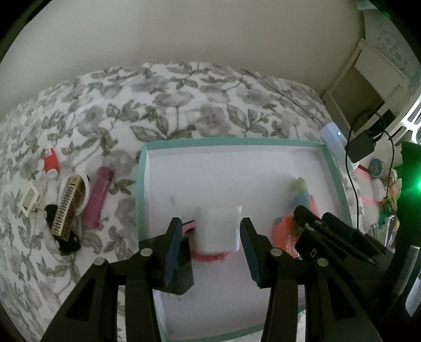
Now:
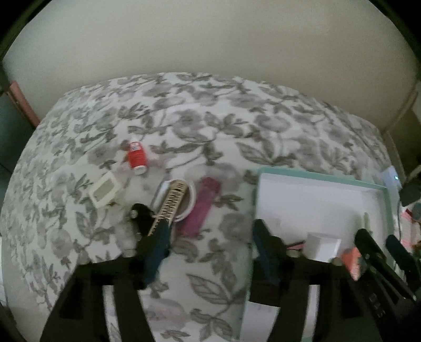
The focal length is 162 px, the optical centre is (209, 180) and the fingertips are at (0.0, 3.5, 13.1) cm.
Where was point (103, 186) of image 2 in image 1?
[28, 196]
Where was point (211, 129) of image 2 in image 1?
[109, 119]
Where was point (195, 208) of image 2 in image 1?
[91, 199]
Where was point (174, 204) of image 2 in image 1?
[69, 198]
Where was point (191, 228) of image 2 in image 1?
[92, 219]
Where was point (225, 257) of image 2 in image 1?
[125, 244]
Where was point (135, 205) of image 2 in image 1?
[47, 207]
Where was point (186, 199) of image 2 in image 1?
[83, 192]
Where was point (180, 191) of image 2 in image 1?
[74, 185]
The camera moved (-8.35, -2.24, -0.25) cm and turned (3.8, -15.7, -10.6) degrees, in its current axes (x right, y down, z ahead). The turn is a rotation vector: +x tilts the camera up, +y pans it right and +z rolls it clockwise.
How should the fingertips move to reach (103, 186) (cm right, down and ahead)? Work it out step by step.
Same point in image 1: (28, 196)
Lens distortion: too large to triangulate
Depth ~ 19.6 cm
Right of the camera ~ -15.2 cm
Down from the camera ~ 0.8 cm
From the fingertips = (right, down, depth) - fingertips = (-15.2, 0.8, 19.6) - (0.0, 3.5, 13.1) = (-15.2, -2.7, 6.5) cm
Would closing now pinch that exact spot? no
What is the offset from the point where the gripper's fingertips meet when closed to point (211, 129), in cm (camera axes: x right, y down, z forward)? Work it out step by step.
Same point in image 1: (109, 119)
Lens distortion: too large to triangulate
Depth ~ 26.4 cm
Right of the camera ~ 0.3 cm
Down from the camera ~ -8.7 cm
From the fingertips = (right, down, depth) - fingertips = (0.3, -8.7, 26.4) - (0.0, 3.5, 13.1) = (0.3, -12.2, 13.3) cm
Would closing now pinch that exact spot? no
